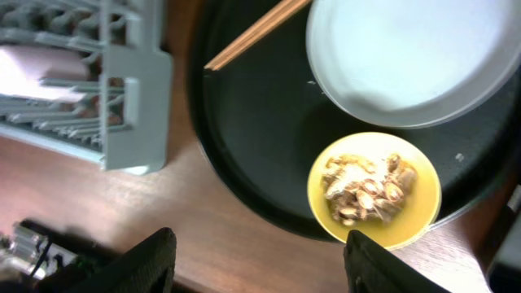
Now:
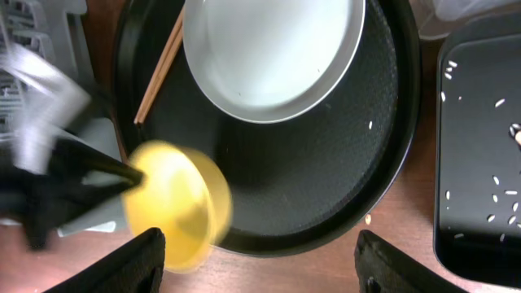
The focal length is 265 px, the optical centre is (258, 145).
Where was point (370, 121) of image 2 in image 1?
[460, 153]
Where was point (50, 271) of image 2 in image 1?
[27, 186]
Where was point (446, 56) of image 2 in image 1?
out of view
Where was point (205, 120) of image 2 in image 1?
[292, 95]
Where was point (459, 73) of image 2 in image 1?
out of view
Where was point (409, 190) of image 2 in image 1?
[464, 217]
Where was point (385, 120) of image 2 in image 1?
[473, 158]
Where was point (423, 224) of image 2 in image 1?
[464, 247]
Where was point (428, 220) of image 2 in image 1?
[470, 245]
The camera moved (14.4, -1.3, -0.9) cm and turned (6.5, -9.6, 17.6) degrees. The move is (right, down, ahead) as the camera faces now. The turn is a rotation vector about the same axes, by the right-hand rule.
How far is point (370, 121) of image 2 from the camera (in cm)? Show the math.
Match in image 1: (460, 153)
Lens distortion: small
Without the rotation = (460, 153) rotated by (-6.5, 9.6, -17.6) degrees = (536, 108)
Parallax in x = 536 - 370 = 166 px
Pixels from centre = 536 - 258 = 278 px
Depth = (focal length × move right - pixels from centre × move ahead) / parallax = (265 × 14.4 - 278 × (-0.9)) / 166 = (3816 - (-250.2)) / 166 = 4066.2 / 166 = 24.5 cm
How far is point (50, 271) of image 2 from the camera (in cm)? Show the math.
Match in image 1: (27, 186)
Lens distortion: small
Without the rotation = (27, 186) rotated by (-6.5, 9.6, -17.6) degrees = (113, 267)
Parallax in x = 113 - 50 = 63 px
Pixels from centre = 113 - 258 = -145 px
Depth = (focal length × move right - pixels from centre × move ahead) / parallax = (265 × 14.4 - (-145) × (-0.9)) / 63 = (3816 - 130.5) / 63 = 3685.5 / 63 = 58.5 cm
